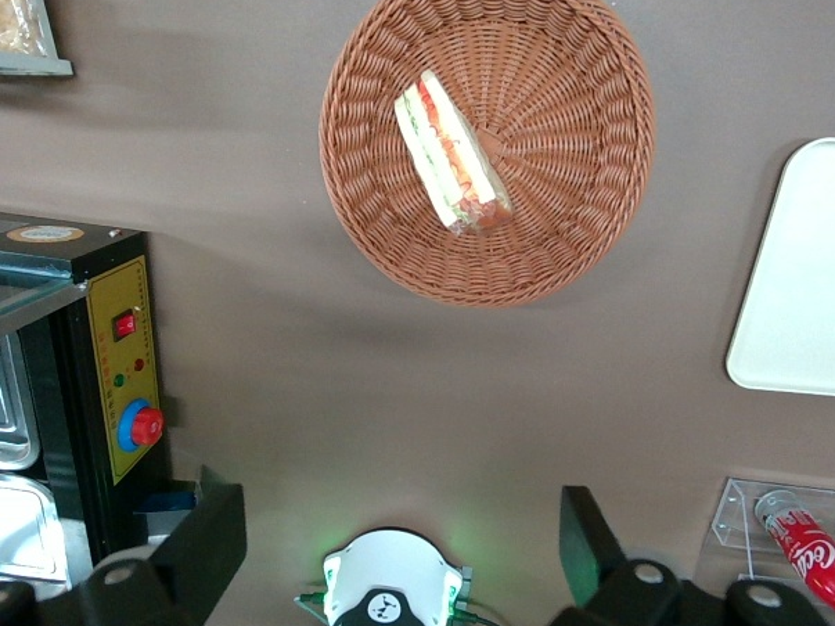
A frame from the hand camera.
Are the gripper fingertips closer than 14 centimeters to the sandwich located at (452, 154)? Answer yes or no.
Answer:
no
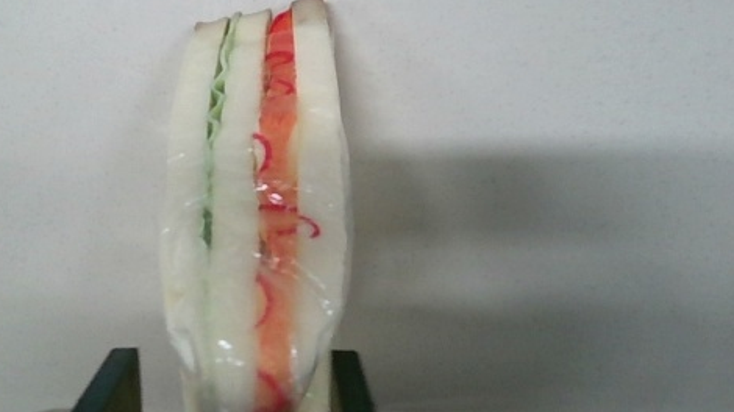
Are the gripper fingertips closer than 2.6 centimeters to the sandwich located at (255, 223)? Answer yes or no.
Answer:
no
